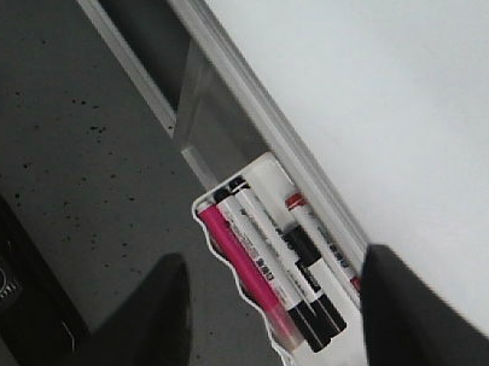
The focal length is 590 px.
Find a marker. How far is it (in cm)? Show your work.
Location: (252, 280)
Edges: (203, 202), (295, 346)
Size in pixels = sqrt((295 - 203)^2 + (346 - 202)^2) = 171 px
Real size ≈ 13.1 cm
Distance = focal length * real size / size in pixels = 590 * 13.1 / 171 = 45.2 cm
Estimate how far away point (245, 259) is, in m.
0.459
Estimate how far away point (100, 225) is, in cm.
109.5
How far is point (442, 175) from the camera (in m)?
0.288
